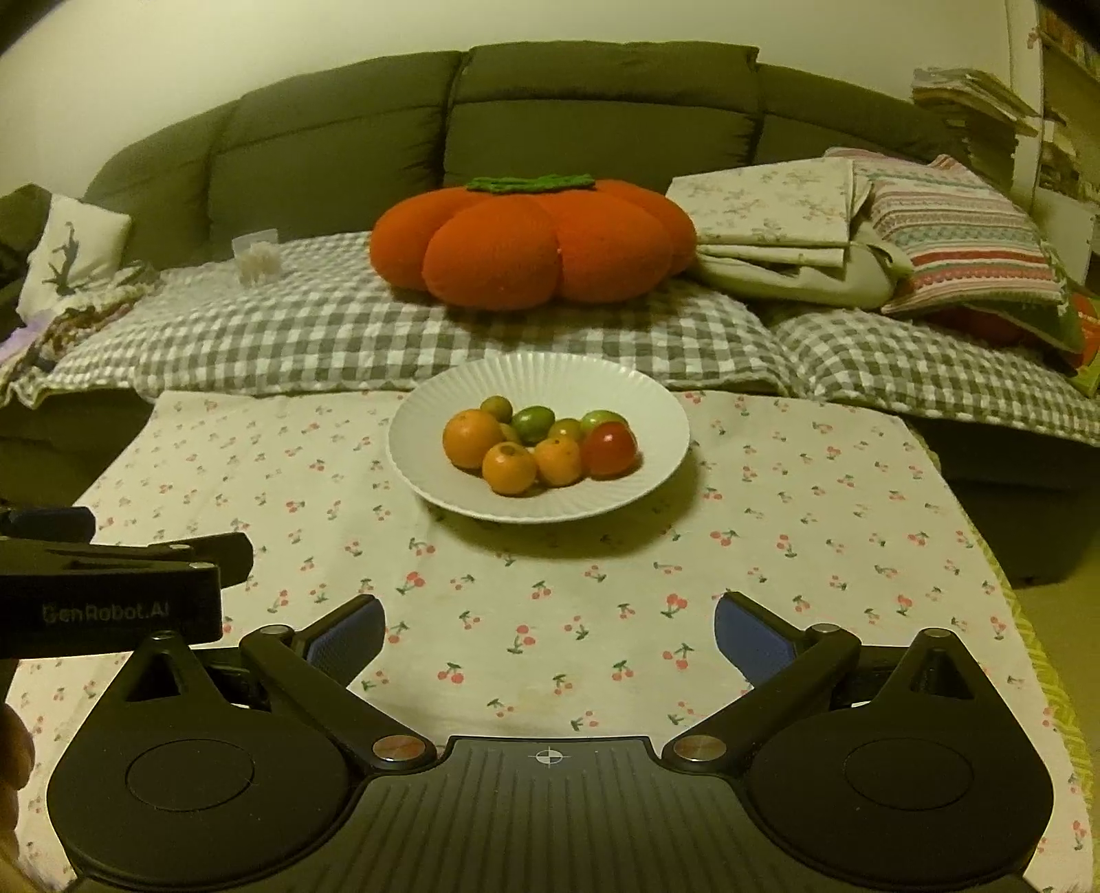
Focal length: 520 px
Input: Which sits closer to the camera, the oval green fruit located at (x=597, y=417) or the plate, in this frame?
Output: the oval green fruit
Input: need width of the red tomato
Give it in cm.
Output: 3.6 centimeters
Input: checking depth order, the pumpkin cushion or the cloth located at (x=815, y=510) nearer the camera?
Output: the cloth
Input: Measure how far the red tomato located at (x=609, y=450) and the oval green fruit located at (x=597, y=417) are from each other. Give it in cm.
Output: 3.9 centimeters
